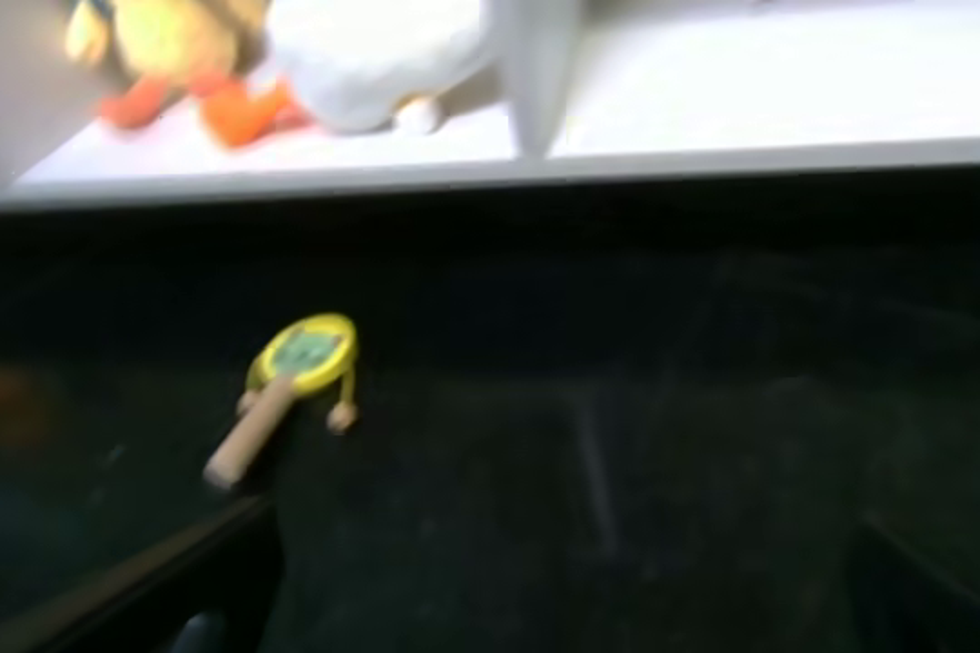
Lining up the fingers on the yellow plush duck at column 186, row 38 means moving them 23.6 cm to the left and 6.1 cm up.
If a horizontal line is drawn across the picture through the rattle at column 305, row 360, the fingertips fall below it.
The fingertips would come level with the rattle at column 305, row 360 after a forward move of 19.5 cm.
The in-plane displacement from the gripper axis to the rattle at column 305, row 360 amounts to 14.1 cm to the left and 8.9 cm down.
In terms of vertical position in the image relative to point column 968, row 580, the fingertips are further up.
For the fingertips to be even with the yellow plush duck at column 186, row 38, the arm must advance 32.3 cm.
